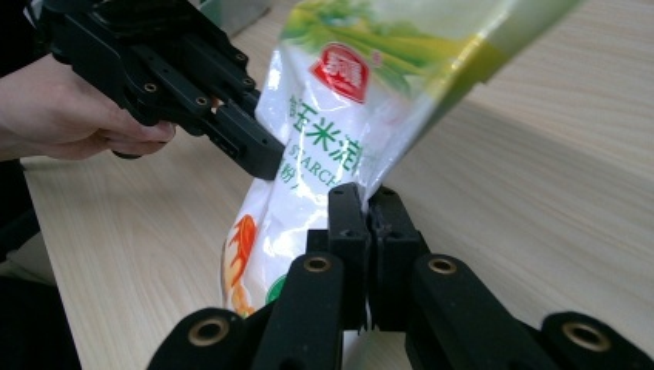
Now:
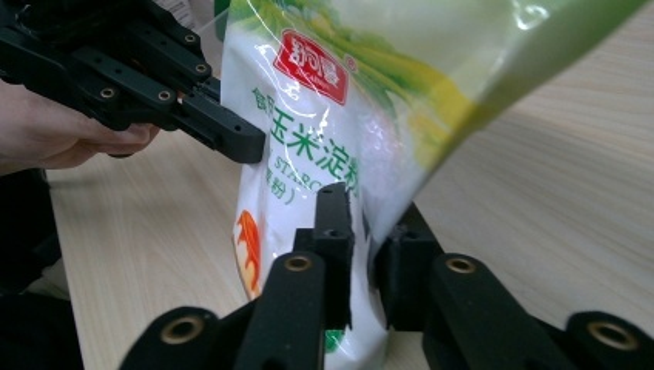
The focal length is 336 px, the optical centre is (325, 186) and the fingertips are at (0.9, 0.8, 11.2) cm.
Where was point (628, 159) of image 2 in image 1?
[564, 142]
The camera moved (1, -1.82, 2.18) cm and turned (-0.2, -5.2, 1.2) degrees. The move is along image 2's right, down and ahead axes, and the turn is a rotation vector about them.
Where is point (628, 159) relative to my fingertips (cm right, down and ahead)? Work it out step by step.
Same point in image 1: (564, 142)
Lens distortion: small
With the camera's turn undone = (564, 142) rotated by (0.2, 5.2, -1.2) degrees = (612, 132)
Parallax in y = 132 - 159 = -27 px
Pixels from centre = 132 - 186 = -54 px
Depth = (focal length * move down - pixels from centre * move ahead) / parallax = (336 * (-1.82) - (-54) * 2.18) / (-27) = (-611.52 - (-117.72)) / (-27) = -493.8 / (-27) = 18.3 cm
Right of the camera ~ 16.7 cm
Down from the camera ~ -1.5 cm
From the fingertips = (right, down, depth) - fingertips = (16.7, -1.5, 18.3) - (0.9, 0.8, 11.2) = (15.8, -2.3, 7.1) cm
Would the fingertips close on that exact spot? no
